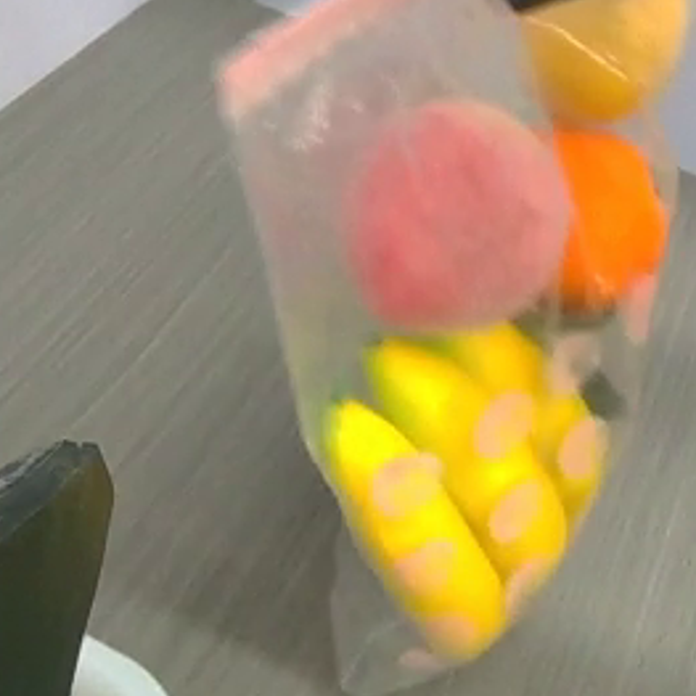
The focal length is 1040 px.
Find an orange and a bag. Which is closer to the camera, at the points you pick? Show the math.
Orange: at (617, 236), depth: about 37.4 cm
Bag: at (459, 170), depth: about 31.6 cm
Comparison: 31.6 < 37.4
Answer: bag
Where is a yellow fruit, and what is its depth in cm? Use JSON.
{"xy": [604, 46], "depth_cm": 34.4}
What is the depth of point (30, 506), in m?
0.119
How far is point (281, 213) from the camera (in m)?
0.298
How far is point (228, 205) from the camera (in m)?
0.661
